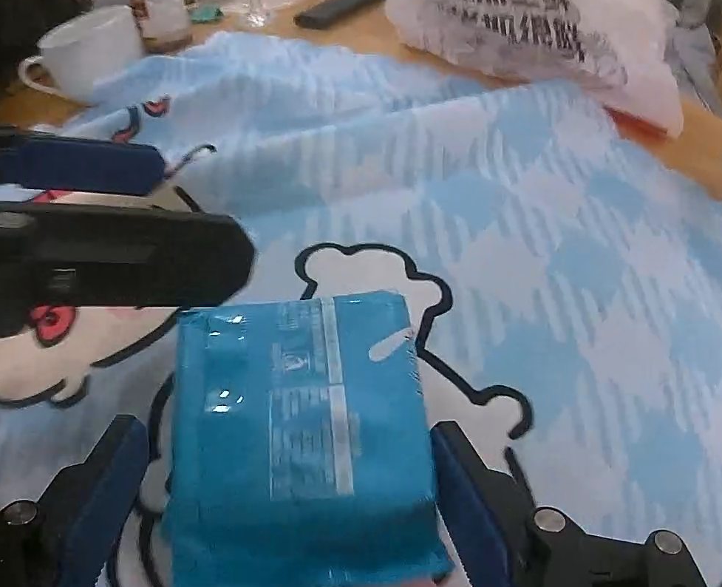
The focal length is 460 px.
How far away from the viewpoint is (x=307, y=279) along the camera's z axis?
0.19 meters

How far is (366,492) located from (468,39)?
0.30 metres

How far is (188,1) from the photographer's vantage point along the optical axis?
435mm

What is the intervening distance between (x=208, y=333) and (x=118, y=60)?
28.0cm

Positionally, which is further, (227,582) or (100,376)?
(100,376)

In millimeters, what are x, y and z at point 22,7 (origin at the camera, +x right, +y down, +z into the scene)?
(-316, -295, 289)

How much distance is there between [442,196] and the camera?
0.730 ft

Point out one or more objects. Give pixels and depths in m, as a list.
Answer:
- blue snack packet (298, 432): 0.107 m
- cartoon tablecloth (540, 188): 0.230 m

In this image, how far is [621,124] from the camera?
27.3cm

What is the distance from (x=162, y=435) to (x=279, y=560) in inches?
2.92

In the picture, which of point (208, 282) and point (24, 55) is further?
point (24, 55)

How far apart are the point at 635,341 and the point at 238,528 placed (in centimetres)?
17.2

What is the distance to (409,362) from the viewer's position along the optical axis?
0.12 meters

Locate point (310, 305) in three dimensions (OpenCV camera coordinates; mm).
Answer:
(-15, 3, 129)

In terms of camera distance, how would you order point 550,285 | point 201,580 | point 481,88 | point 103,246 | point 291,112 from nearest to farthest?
point 103,246 < point 201,580 < point 550,285 < point 291,112 < point 481,88

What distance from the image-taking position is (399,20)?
307mm

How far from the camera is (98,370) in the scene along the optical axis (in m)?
0.16

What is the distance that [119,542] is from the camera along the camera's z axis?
0.12 metres
